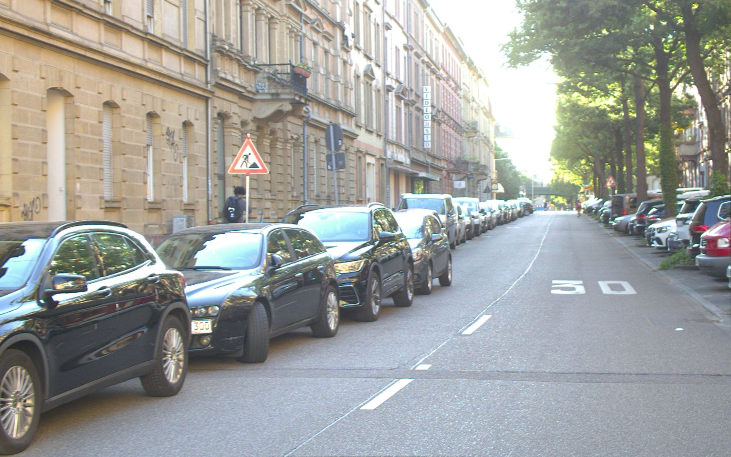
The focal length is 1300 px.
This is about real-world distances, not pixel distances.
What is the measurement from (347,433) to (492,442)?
104 cm

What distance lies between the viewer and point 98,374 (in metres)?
9.26

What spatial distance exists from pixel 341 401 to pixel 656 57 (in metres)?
39.9

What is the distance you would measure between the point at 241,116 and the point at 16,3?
48.1 feet

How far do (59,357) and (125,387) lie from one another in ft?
3.66

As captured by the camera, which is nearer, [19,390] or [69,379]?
[19,390]

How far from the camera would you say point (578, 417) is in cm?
993

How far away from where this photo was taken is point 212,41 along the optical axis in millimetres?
34606

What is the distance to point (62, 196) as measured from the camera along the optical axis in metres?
25.7

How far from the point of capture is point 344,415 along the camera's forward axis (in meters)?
9.98

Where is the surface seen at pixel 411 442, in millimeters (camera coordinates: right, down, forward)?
(325, 1463, 8801)

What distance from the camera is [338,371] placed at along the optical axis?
12.7 m

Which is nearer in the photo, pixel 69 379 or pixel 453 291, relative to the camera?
pixel 69 379

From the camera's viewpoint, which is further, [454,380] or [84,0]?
[84,0]

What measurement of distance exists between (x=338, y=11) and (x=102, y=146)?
27989 millimetres

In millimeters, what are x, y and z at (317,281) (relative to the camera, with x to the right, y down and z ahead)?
(-522, 647, 14852)

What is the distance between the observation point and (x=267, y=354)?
13.2 metres

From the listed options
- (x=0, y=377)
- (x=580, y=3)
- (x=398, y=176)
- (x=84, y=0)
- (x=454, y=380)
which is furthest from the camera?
(x=398, y=176)

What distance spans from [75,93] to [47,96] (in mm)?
1786

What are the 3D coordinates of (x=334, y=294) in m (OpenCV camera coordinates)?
(-0.34, 0.84, 15.69)

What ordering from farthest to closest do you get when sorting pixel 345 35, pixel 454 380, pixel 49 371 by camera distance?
pixel 345 35 > pixel 454 380 > pixel 49 371

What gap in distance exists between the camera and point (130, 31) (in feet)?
92.4

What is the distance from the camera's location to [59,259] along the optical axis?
9.52 m
